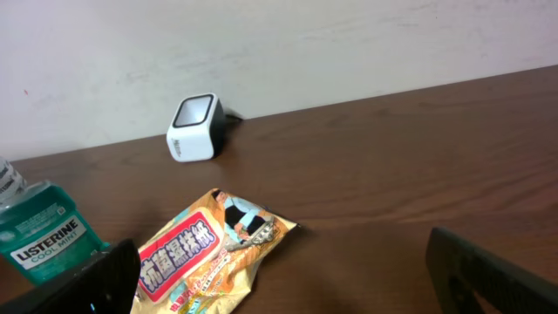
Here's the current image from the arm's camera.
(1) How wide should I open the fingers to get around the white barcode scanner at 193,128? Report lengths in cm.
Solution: about 11.5 cm
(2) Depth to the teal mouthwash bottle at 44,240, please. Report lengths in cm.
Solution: about 26.2 cm
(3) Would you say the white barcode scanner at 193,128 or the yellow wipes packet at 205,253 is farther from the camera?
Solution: the white barcode scanner
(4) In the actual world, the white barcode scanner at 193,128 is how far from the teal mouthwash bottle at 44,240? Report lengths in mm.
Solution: about 277 mm
